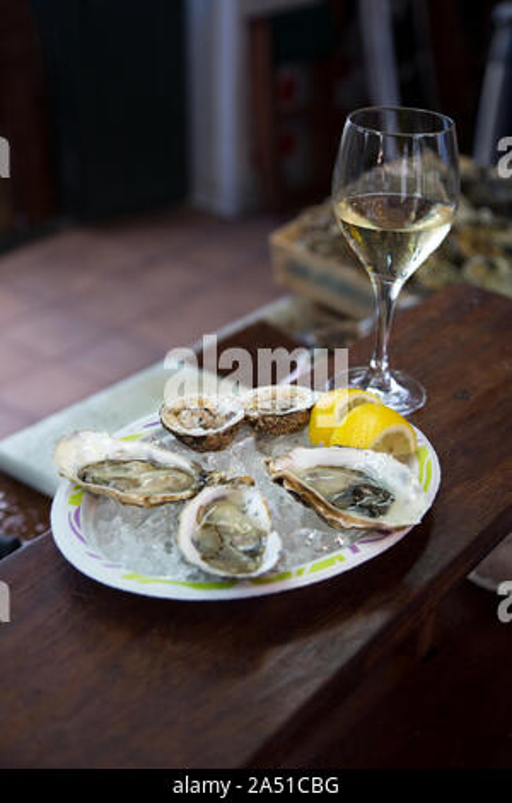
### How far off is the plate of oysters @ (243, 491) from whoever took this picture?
0.856 meters

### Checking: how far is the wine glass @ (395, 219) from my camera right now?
0.959 meters

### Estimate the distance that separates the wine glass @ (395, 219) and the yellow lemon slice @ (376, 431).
0.152 meters

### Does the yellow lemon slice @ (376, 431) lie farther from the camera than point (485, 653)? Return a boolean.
false

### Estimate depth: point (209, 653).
0.805 meters

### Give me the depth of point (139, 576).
0.828 meters

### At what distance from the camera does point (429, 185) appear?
0.952 meters

